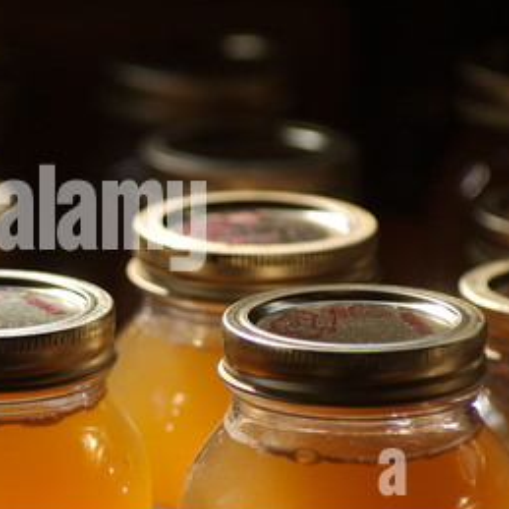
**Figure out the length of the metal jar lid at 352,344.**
It measures roughly 0.070 meters.

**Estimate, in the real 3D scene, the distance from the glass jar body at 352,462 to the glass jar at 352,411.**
It comes to 0.014 meters.

